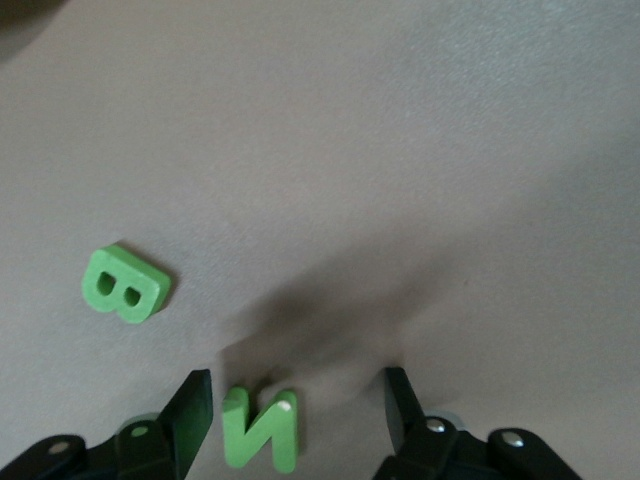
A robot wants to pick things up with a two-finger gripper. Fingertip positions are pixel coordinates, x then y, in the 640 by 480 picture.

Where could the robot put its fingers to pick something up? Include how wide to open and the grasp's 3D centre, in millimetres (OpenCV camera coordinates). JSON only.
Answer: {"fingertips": [[110, 332], [150, 235]], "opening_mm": 48, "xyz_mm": [-78, 18, 157]}

